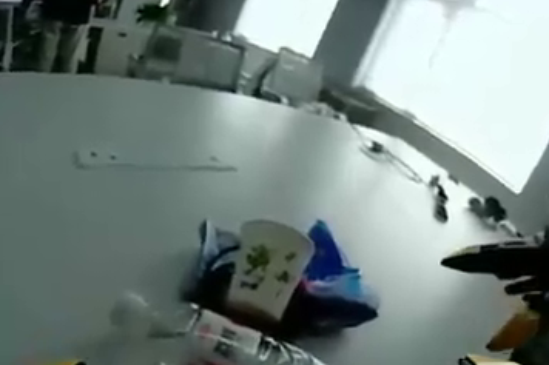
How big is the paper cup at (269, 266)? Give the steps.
Actual size ≈ 8.6 cm
Edges: (257, 314), (281, 224)
Size in the image = sqrt((281 - 257)^2 + (314 - 224)^2) = 93 px
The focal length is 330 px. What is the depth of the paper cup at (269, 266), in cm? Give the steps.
Depth = focal length * actual size / size in the image = 330 * 8.6 / 93 = 30.5 cm
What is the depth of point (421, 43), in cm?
217.1
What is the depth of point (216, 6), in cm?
426.0
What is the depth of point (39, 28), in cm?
177.1
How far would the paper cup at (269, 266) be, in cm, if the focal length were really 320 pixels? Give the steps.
Depth = focal length * actual size / size in the image = 320 * 8.6 / 93 = 29.6 cm
